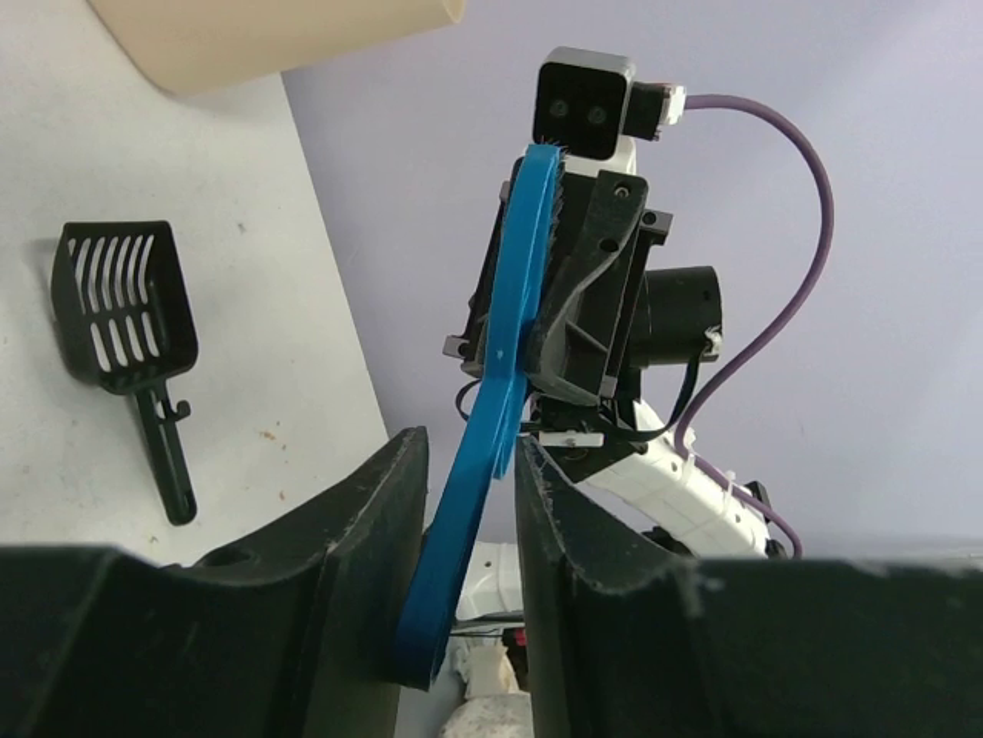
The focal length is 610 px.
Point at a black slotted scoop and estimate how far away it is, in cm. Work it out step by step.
Position in the image: (117, 283)
Edges: (102, 223), (169, 520)
Apparent span = √((169 − 102)² + (520 − 223)²) = 304 px
True span ≈ 21.6 cm
Distance from the camera = focal length × true span ÷ apparent span = 610 × 21.6 ÷ 304 = 43.3 cm
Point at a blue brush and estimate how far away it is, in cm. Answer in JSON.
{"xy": [486, 446], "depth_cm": 13.8}
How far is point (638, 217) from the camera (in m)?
0.26
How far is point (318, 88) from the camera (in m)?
0.76
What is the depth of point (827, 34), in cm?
64.6
